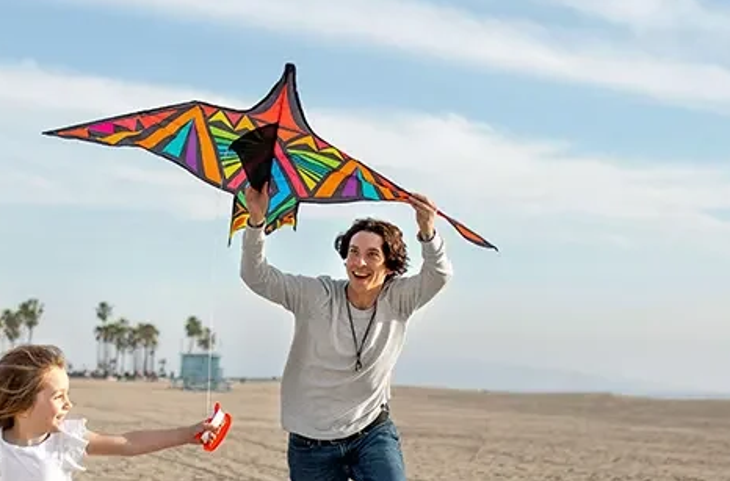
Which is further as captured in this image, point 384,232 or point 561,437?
point 561,437

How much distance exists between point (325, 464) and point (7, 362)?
168cm

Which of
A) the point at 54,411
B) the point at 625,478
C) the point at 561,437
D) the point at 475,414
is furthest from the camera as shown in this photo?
the point at 475,414

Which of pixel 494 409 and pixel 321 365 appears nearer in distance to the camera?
pixel 321 365

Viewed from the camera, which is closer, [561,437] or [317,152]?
[317,152]

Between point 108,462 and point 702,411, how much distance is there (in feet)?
119

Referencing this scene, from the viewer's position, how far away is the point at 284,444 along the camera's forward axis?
76.0 ft

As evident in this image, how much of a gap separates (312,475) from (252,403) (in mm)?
47063

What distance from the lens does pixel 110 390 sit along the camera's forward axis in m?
67.7

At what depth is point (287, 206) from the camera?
612cm

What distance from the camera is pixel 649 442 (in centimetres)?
2654

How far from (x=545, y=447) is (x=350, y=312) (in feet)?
63.7

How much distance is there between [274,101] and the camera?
19.1 feet

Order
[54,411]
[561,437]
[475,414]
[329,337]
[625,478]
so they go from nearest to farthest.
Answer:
[54,411] < [329,337] < [625,478] < [561,437] < [475,414]

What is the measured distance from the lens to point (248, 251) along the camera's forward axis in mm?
5541

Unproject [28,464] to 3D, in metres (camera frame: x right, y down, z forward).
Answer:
(-1.15, 0.77, 4.23)

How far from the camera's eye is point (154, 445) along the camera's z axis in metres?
4.42

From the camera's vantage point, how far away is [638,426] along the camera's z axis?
113 ft

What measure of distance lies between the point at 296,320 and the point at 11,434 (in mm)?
1600

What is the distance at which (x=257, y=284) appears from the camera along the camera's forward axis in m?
5.55

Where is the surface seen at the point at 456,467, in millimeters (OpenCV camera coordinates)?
(1307, 3298, 18647)

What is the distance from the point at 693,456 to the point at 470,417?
57.0 feet

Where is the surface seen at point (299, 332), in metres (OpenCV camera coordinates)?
(-0.29, 0.40, 5.53)
